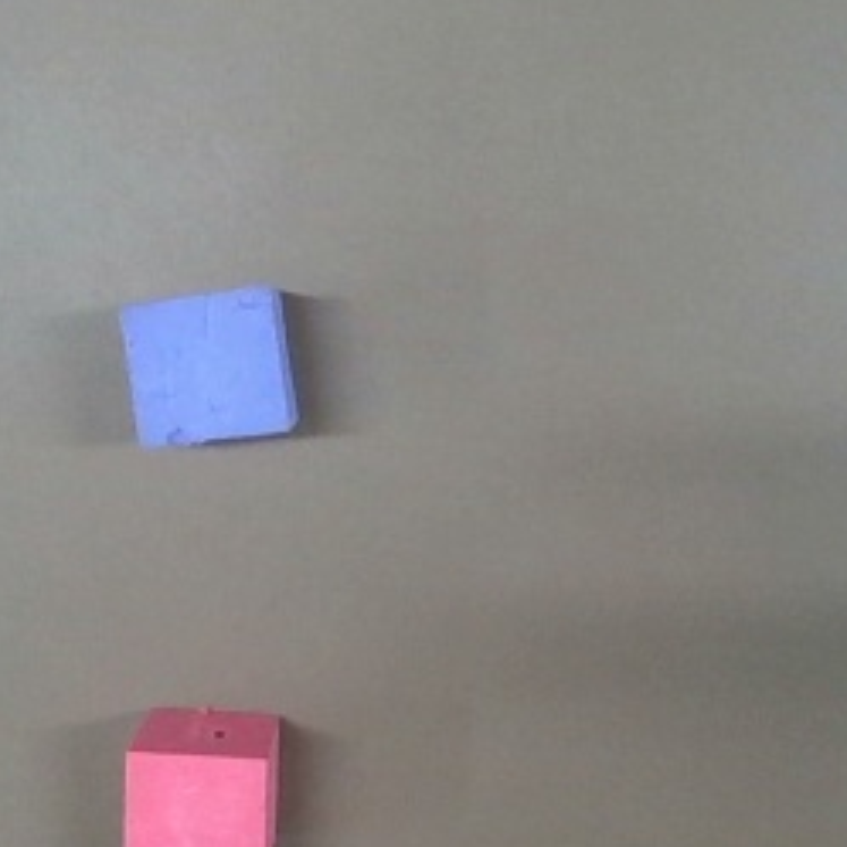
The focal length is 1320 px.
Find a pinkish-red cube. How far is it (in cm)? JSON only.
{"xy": [198, 804], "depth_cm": 55.2}
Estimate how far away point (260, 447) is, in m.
0.592
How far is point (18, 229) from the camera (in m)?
0.583
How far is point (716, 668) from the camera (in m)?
0.599
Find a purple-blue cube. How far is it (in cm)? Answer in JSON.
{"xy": [209, 365], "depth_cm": 52.9}
